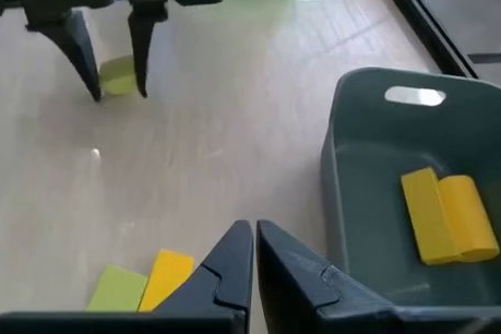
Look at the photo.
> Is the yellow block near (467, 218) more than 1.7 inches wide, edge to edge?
Nope.
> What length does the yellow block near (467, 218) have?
2.5 inches.
